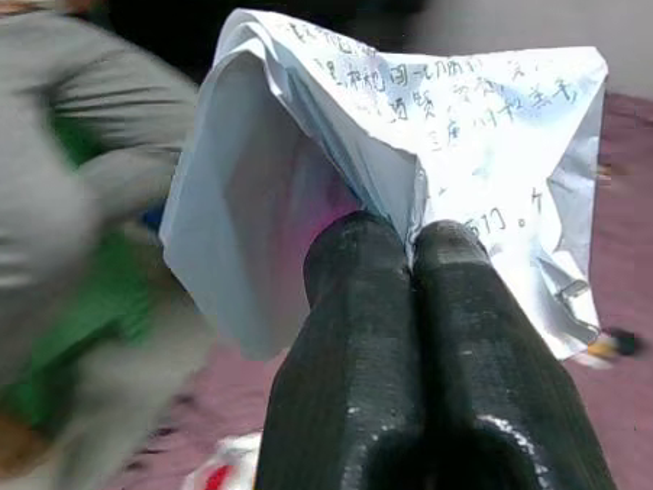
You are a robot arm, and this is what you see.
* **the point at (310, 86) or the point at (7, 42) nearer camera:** the point at (310, 86)
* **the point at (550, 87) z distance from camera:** 13.6 cm
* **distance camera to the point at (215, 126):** 10.1 cm
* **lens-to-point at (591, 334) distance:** 13.3 cm
